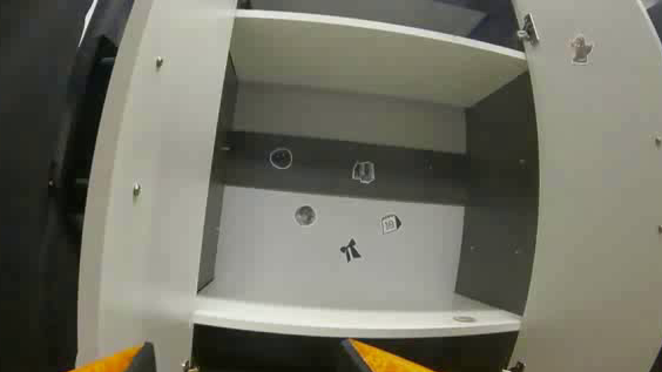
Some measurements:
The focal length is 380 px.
What depth would a depth sensor at the camera report for the shoe cabinet @ (x=371, y=62)?
(a) 35.6 inches
(b) 14.8 inches
(c) 23.0 inches
Answer: c
How far off is the spot at pixel (x=342, y=120) from the shoe cabinet @ (x=371, y=62)?
(a) 14.1 inches
(b) 6.4 inches
Answer: b
Which one's nearer, the spot at pixel (x=562, y=41) or the spot at pixel (x=326, y=149)?
(a) the spot at pixel (x=562, y=41)
(b) the spot at pixel (x=326, y=149)
Answer: a
Who is nearer to the camera, the spot at pixel (x=125, y=268) or the spot at pixel (x=433, y=269)?
(a) the spot at pixel (x=433, y=269)
(b) the spot at pixel (x=125, y=268)
Answer: b
Compute the depth of the spot at pixel (x=312, y=211) in camera coordinates.
(a) 14.4 inches
(b) 27.4 inches
(c) 98.7 inches
(d) 52.0 inches
Answer: b
Could you work out the distance between the spot at pixel (x=125, y=268) and the spot at pixel (x=562, y=41)?
(a) 7.6 inches
(b) 13.2 inches
(c) 23.2 inches
(d) 4.3 inches
Answer: c
Is the spot at pixel (x=245, y=154) more distant from the camera than 18 inches?
(a) No
(b) Yes
Answer: b
What's the camera depth reading for the spot at pixel (x=342, y=120)?
(a) 28.1 inches
(b) 14.0 inches
Answer: a
